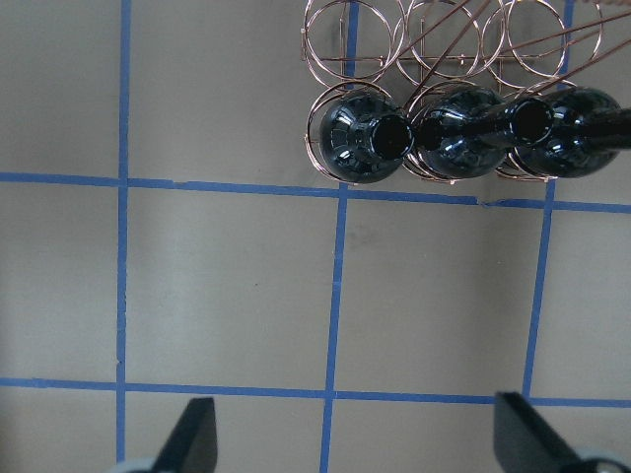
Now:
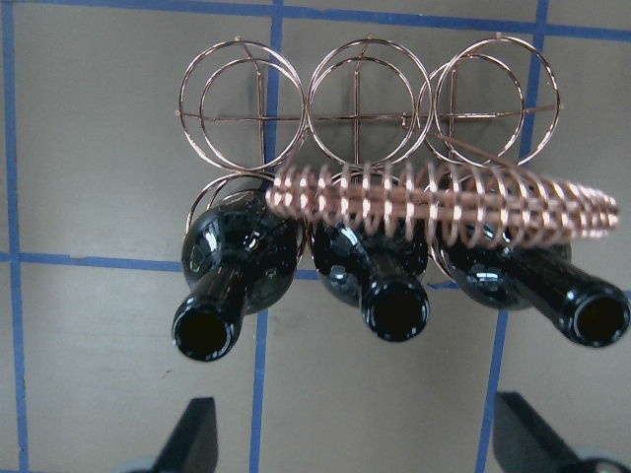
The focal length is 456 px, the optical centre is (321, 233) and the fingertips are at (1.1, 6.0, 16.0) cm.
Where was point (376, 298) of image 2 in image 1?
[516, 115]
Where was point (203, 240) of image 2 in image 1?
[339, 123]
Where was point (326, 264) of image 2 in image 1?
[437, 140]
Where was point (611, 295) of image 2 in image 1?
out of view
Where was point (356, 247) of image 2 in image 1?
[464, 118]
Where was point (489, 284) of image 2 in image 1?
[562, 153]
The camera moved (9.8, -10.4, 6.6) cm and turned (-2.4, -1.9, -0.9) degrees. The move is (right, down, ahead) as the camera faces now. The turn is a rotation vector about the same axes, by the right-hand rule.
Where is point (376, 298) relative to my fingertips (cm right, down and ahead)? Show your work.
Same point in image 1: (516, 115)
Lens distortion: small
Corrected for the turn = (516, 115) rotated by (2.4, 1.9, 0.9) degrees = (539, 96)
Parallax in y = 96 - 298 = -202 px
Pixels from centre = 96 - 233 = -137 px
Depth = (focal length * move down - pixels from centre * move ahead) / parallax = (456 * (-10.4) - (-137) * 6.6) / (-202) = (-4742.4 - (-904.2)) / (-202) = -3838.2 / (-202) = 19.0 cm
Right of the camera = (x - centre x) * depth / focal length = (376 - 321) * 19.0 / 456 = 2.3 cm
Down from the camera = (y - centre y) * depth / focal length = (298 - 233) * 19.0 / 456 = 2.7 cm
From the fingertips = (right, down, depth) - fingertips = (2.3, 2.7, 19.0) - (1.1, 6.0, 16.0) = (1.2, -3.3, 3.0) cm
If I closed now, would that point be between the fingertips? no
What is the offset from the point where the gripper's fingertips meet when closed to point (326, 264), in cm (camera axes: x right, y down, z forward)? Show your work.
Same point in image 1: (437, 140)
Lens distortion: small
Corrected for the turn = (437, 140) rotated by (2.4, 1.9, 0.9) degrees = (456, 121)
Parallax in y = 121 - 264 = -143 px
Pixels from centre = 121 - 233 = -112 px
Depth = (focal length * move down - pixels from centre * move ahead) / parallax = (456 * (-10.4) - (-112) * 6.6) / (-143) = (-4742.4 - (-739.2)) / (-143) = -4003.2 / (-143) = 28.0 cm
Right of the camera = (x - centre x) * depth / focal length = (326 - 321) * 28.0 / 456 = 0.3 cm
Down from the camera = (y - centre y) * depth / focal length = (264 - 233) * 28.0 / 456 = 1.9 cm
From the fingertips = (right, down, depth) - fingertips = (0.3, 1.9, 28.0) - (1.1, 6.0, 16.0) = (-0.8, -4.1, 12.0) cm
If I closed now, would that point be between the fingertips? no
